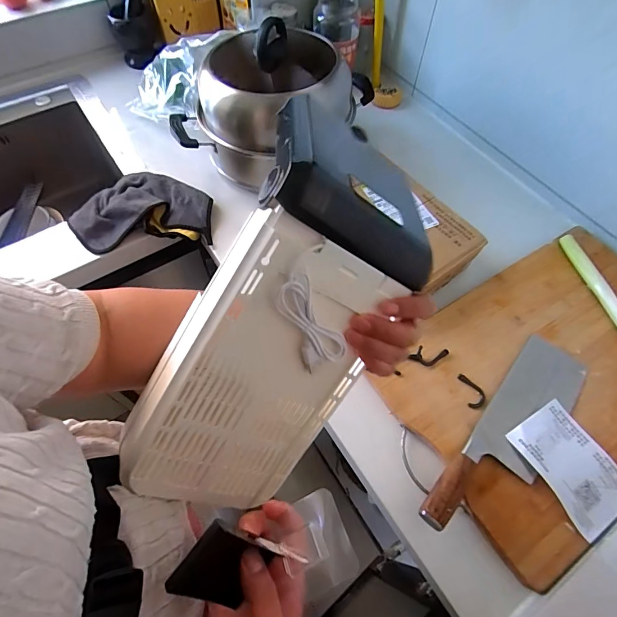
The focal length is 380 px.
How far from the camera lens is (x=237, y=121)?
2.109 feet

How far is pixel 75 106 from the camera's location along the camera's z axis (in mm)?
908

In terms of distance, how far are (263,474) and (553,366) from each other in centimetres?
44.3

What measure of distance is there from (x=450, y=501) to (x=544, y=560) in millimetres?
123

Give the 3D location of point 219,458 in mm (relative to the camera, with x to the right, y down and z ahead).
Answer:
(-75, 126, 322)

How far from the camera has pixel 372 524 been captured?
3.316ft

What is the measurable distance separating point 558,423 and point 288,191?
1.592 feet

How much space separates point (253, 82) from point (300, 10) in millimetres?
380

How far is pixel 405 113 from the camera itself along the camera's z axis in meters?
0.89

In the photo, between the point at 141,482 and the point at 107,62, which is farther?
the point at 107,62

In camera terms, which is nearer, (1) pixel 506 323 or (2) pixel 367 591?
(1) pixel 506 323

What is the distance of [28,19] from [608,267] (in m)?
1.30

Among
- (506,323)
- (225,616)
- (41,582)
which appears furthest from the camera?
(506,323)

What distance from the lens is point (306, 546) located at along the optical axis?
27.4 cm

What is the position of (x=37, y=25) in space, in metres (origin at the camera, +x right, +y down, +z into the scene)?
(-0.624, -0.651, 0.884)

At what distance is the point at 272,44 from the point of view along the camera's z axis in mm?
633

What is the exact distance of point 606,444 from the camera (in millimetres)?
499

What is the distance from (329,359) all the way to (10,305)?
0.21 meters

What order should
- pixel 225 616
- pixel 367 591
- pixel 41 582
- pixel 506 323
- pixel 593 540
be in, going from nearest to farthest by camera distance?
pixel 41 582 < pixel 225 616 < pixel 593 540 < pixel 506 323 < pixel 367 591

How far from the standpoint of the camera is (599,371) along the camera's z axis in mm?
553

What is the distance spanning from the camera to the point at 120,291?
0.33 m

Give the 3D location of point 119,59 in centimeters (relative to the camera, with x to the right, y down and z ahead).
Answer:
(-47.8, -63.0, 97.1)
